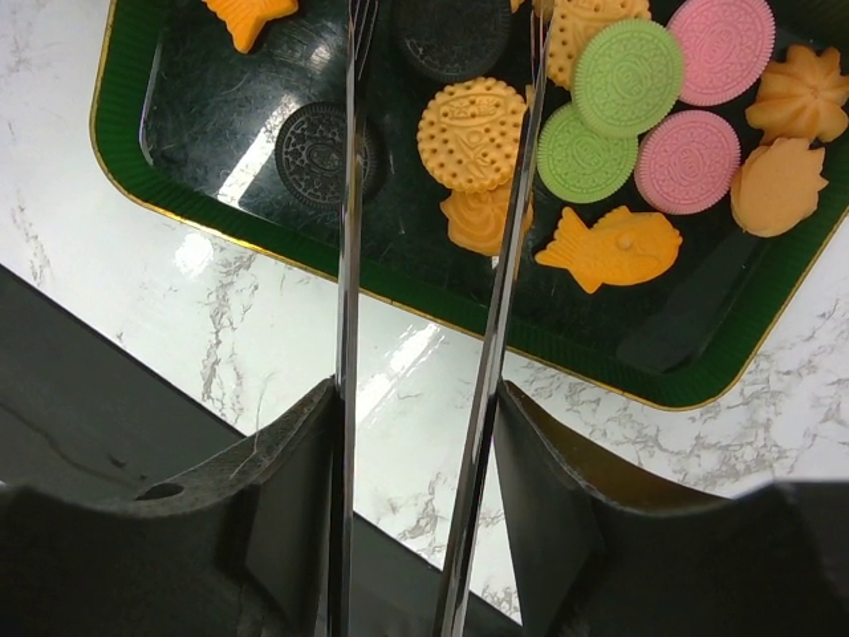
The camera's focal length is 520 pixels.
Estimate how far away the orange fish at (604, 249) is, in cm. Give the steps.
Actual size ≈ 6.0 cm
Edge pixels: (541, 251), (678, 247)
Size in the image = sqrt((678 - 541)^2 + (251 - 247)^2) = 137 px
Depth = focal length * actual size / size in the image = 520 * 6.0 / 137 = 22.8 cm
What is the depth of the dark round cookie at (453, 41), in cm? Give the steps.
Actual size ≈ 4.3 cm
Edge pixels: (397, 41), (507, 41)
Size in the image = 507 - 397 = 110 px
Depth = focal length * actual size / size in the image = 520 * 4.3 / 110 = 20.3 cm
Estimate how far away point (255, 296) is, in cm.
26.4
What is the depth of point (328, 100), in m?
0.230
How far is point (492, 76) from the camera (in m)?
0.225
